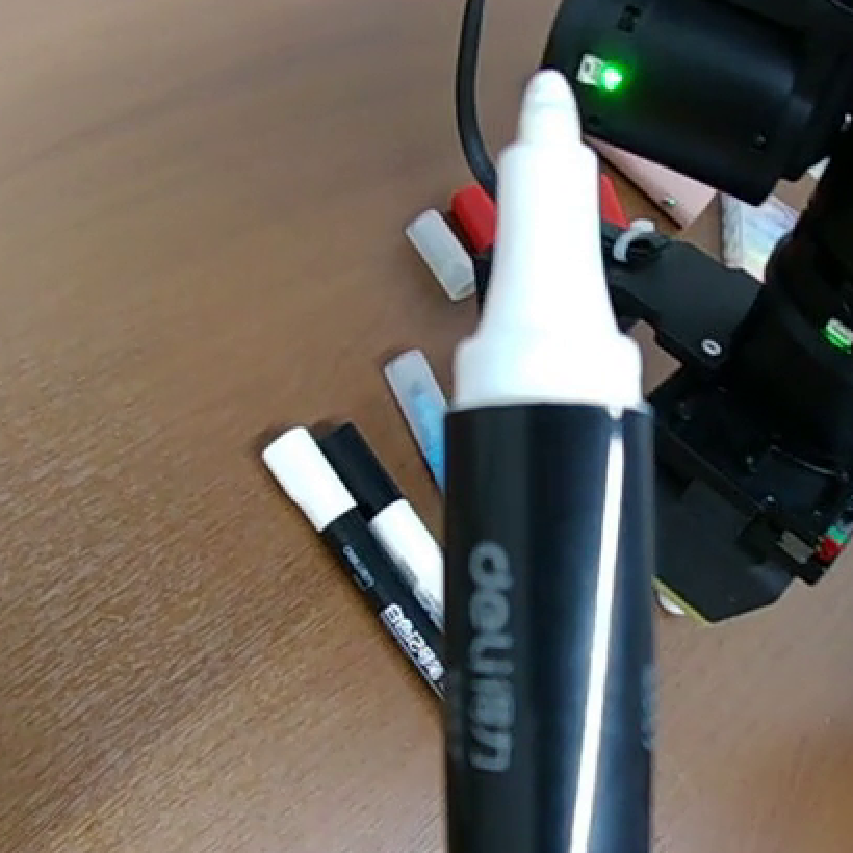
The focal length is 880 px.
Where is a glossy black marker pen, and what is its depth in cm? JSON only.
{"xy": [546, 429], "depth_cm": 5.3}
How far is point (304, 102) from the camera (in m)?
0.336
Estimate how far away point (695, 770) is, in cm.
31.3
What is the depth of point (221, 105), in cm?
31.3
